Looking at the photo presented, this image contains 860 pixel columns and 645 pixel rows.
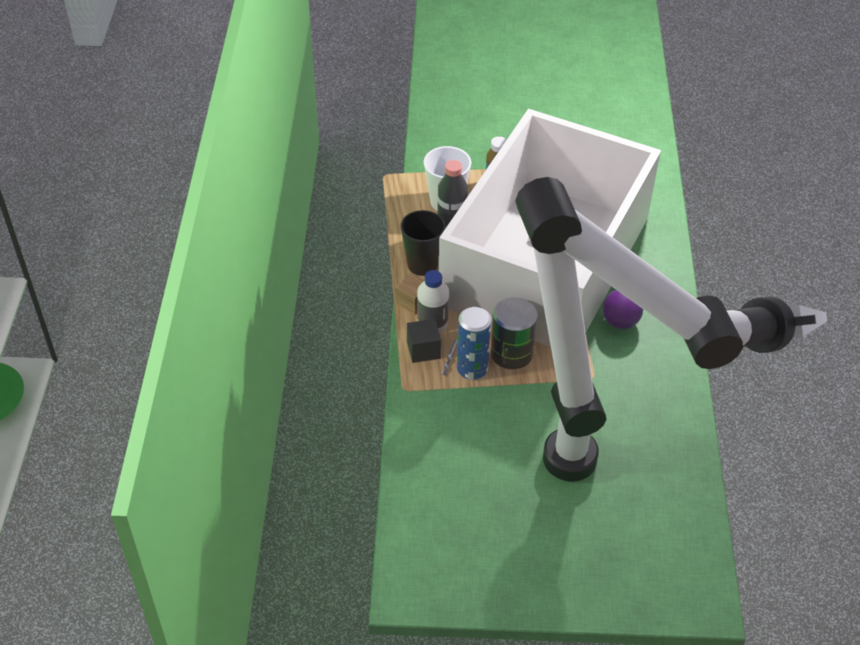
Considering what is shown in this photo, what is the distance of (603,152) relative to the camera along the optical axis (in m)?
2.318

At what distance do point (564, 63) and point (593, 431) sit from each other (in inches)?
42.51

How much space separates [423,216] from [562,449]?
0.536 m

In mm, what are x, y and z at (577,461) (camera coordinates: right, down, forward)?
(234, 219, 1985)

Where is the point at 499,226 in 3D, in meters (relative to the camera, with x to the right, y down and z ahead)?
(0.131, -0.182, 2.377)

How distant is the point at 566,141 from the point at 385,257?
1.126 metres

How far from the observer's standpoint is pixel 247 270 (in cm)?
249.6

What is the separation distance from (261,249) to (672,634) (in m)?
1.260

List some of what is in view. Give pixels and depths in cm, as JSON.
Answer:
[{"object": "can", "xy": [474, 343], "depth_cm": 205.8}, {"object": "ball", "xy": [621, 311], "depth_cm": 216.5}]

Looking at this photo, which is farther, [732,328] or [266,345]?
[266,345]

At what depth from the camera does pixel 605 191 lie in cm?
238.2

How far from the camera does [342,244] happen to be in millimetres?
3421

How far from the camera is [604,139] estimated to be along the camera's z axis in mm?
2296

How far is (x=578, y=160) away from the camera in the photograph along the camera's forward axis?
2360mm

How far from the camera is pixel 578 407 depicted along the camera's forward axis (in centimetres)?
187.8

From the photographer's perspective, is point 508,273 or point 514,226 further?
point 514,226

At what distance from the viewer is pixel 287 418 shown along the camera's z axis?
303.2 centimetres

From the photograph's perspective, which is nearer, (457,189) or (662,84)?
(457,189)
